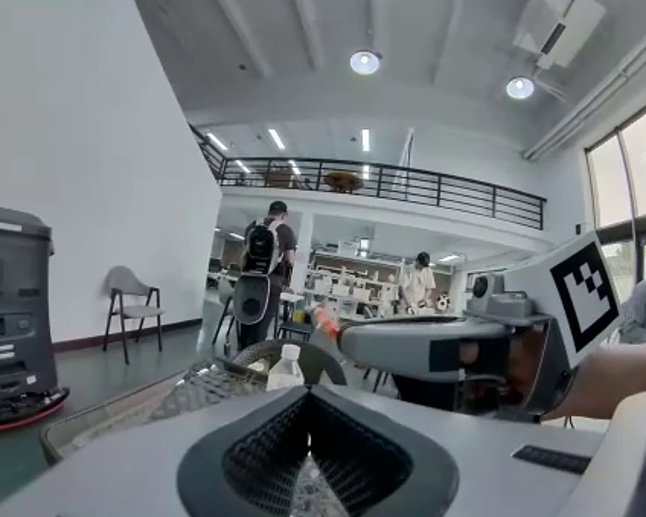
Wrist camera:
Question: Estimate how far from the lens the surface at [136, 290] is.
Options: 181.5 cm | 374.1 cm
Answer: 181.5 cm

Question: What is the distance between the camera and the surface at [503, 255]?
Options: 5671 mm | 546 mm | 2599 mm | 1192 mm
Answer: 5671 mm

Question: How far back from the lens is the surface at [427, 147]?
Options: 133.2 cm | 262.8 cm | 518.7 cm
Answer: 518.7 cm

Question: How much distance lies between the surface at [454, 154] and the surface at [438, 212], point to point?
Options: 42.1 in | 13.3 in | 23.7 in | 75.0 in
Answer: 75.0 in

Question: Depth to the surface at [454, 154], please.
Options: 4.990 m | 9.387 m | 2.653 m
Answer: 4.990 m

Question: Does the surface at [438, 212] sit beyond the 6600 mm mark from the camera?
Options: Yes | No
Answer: No

